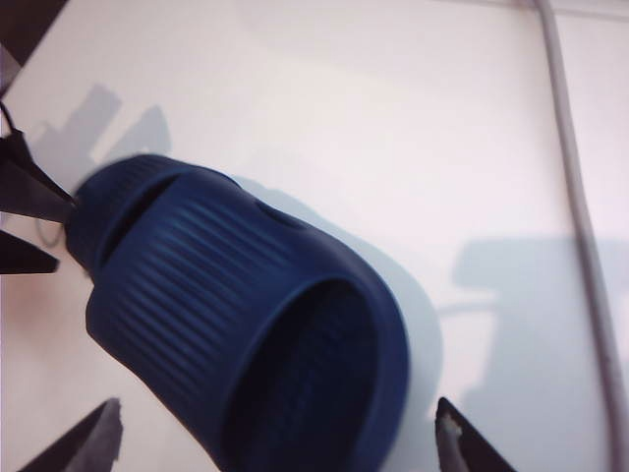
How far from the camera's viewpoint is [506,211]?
0.813 ft

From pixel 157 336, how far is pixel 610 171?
237 mm

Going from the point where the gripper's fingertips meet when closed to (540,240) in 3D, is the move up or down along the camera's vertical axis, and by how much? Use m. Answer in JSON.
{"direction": "up", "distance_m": 0.034}

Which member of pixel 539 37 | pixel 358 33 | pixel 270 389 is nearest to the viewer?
pixel 270 389

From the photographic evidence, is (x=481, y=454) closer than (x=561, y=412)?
Yes

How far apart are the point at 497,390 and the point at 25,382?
38.9cm

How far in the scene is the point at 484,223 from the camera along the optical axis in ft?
0.82

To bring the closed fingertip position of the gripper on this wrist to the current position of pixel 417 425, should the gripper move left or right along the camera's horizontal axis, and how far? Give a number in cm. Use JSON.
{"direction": "right", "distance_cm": 5.9}

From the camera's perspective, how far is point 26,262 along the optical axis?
0.31m

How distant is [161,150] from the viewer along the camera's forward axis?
1.377 ft

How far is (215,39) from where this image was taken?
44.3 centimetres

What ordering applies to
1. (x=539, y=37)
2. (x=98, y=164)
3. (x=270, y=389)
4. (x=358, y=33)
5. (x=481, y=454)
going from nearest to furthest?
(x=481, y=454) → (x=270, y=389) → (x=539, y=37) → (x=358, y=33) → (x=98, y=164)

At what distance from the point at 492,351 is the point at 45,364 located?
0.37 m

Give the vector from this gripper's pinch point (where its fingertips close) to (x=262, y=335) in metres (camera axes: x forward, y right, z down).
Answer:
(0.088, -0.015, 0.004)

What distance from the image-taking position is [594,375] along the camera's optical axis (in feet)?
0.67

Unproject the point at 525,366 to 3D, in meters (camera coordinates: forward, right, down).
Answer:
(0.217, 0.099, 0.064)

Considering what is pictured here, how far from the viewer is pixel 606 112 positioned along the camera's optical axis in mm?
241

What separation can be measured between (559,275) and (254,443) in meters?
0.17

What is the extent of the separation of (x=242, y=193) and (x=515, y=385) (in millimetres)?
166

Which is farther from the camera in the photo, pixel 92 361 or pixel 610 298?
pixel 92 361

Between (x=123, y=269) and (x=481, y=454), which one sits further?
(x=123, y=269)

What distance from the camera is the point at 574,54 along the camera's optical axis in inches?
10.31

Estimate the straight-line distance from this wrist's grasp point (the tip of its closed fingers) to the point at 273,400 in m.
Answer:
0.11

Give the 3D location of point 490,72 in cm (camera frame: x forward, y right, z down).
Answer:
(28.4, 10.8, -10.3)

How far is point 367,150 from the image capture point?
1.008 feet

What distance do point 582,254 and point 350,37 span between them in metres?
0.24

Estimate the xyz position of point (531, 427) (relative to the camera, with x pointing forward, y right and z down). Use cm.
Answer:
(20.8, 9.8, 8.9)
